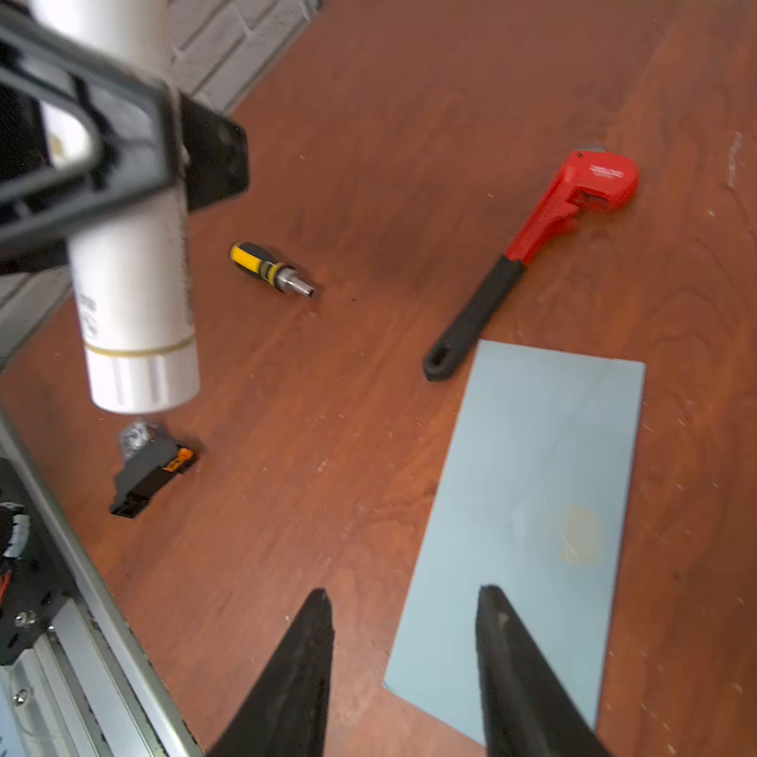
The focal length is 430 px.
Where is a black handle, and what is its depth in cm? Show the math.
Location: (459, 337)
Opposite edges: (428, 379), (517, 260)
Size in pixels = sqrt((517 - 428)**2 + (379 - 260)**2) = 149 px
Actual size ~ 11.1 cm
Depth = focal length * actual size / size in pixels = 430 * 11.1 / 149 = 32.0 cm
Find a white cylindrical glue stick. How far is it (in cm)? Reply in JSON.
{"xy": [127, 256], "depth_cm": 9.4}
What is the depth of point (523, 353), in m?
0.31
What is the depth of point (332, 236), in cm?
43.4
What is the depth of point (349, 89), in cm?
54.4
